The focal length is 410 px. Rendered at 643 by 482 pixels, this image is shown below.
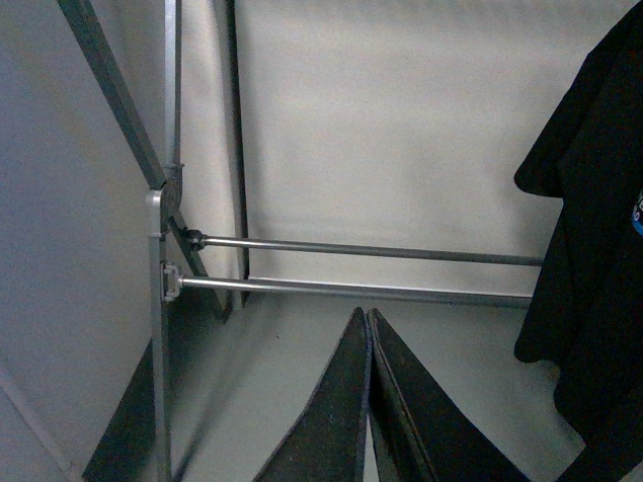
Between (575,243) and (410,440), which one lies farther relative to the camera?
(575,243)

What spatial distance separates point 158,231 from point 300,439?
0.874 m

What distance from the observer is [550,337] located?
31.46 inches

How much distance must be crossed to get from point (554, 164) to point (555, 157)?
14mm

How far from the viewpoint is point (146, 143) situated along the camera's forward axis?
2.463 feet

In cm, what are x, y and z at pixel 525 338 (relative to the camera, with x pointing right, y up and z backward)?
(43.5, -20.9, -85.5)

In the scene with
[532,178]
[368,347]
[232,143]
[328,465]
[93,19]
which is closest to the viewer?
[328,465]

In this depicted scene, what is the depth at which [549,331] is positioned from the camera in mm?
799

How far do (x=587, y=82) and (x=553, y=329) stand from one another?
1.498 feet

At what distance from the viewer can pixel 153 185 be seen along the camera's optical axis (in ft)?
2.738

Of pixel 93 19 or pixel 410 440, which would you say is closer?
pixel 410 440

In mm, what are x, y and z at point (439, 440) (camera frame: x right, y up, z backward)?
(18, -31, -62)

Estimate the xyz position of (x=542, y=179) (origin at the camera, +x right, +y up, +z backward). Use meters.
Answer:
(0.432, 0.120, -0.787)

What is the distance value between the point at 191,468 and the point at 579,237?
3.669 feet

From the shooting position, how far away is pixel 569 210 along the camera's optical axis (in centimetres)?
71.4

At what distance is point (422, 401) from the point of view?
0.228 ft

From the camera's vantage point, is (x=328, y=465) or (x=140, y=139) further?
(x=140, y=139)

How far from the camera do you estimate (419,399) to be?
0.070 metres

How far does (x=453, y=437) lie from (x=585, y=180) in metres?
0.759

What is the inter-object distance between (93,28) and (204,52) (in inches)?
19.94

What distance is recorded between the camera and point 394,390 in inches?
2.88

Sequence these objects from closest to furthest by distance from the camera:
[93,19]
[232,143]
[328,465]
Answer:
[328,465] < [93,19] < [232,143]

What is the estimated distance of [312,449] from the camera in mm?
60
